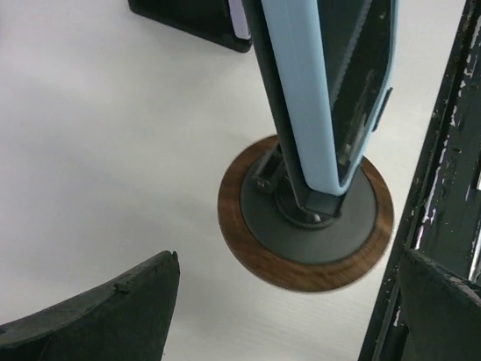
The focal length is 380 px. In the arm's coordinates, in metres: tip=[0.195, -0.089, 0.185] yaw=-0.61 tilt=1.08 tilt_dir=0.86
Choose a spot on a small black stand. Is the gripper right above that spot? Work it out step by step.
Small black stand: pixel (197, 17)
Spot straight below the gripper: (275, 264)
Gap right in the picture ≈ -0.054 m
Gap up in the picture ≈ 0.229 m
Picture right, in the arm's axes = (cos(yaw), sin(yaw)) = (cos(-0.61), sin(-0.61)) = (0.820, -0.573)
Picture up, in the arm's axes = (-sin(yaw), cos(yaw)) = (0.573, 0.820)
Move = gap right * picture right + gap up * picture up = -0.054 * (0.820, -0.573) + 0.229 * (0.573, 0.820) = (0.087, 0.219) m
Goal = tip + move = (0.195, -0.089) + (0.087, 0.219) = (0.282, 0.130) m
Length of the move = sqrt(0.087^2 + 0.219^2) = 0.236 m
Lined up (within 0.02 m)? 0.236 >= 0.02, so no
